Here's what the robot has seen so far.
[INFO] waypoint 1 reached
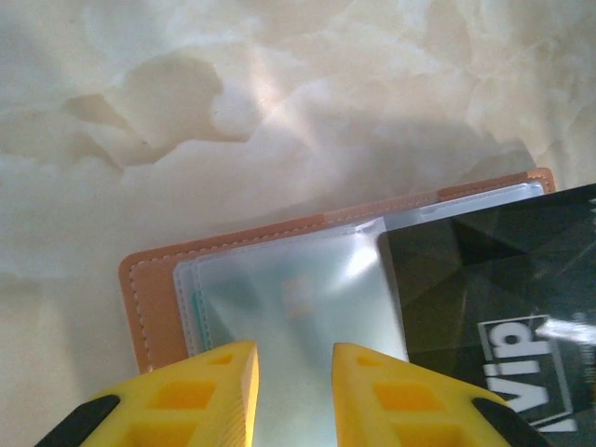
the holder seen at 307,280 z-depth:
0.101 m
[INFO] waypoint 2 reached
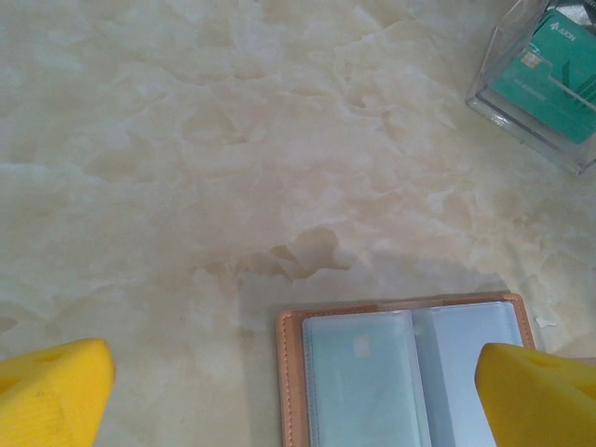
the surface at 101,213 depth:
0.183 m
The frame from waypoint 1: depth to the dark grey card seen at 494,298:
0.094 m
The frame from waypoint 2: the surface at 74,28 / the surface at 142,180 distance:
0.100 m
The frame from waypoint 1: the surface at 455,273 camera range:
0.098 m
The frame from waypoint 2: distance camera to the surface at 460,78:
0.275 m
